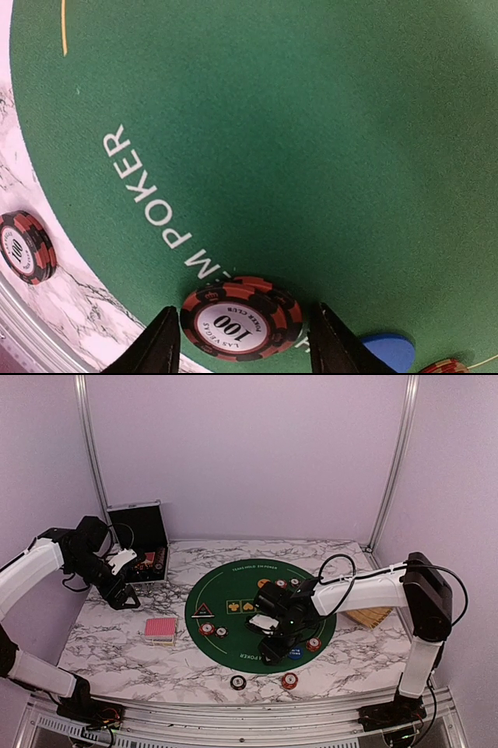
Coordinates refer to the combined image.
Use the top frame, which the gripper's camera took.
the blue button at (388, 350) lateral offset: 64 mm right
